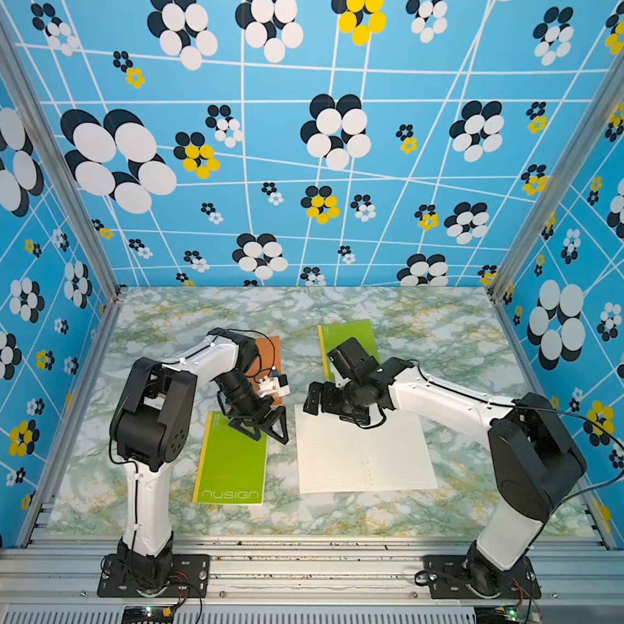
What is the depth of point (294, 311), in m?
1.181
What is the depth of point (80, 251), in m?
1.095
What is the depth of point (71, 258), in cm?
105.4
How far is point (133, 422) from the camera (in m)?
0.544
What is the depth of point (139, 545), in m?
0.628
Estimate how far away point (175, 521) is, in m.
0.820
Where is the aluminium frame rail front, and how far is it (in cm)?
(101, 588), 73.8 cm
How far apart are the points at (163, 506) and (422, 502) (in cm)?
53.0
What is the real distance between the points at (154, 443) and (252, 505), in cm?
38.1
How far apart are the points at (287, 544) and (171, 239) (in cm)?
82.5
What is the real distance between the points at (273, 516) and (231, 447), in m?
0.169
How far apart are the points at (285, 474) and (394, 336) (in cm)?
49.1
